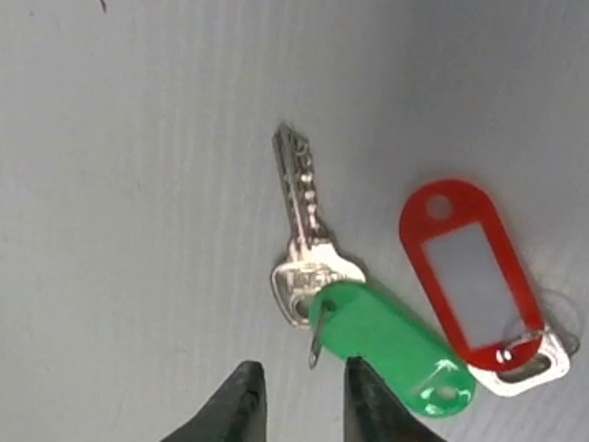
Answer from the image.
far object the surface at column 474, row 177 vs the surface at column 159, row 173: The surface at column 159, row 173
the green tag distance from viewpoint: 179 millimetres
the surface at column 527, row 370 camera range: 171 millimetres
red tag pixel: column 472, row 281
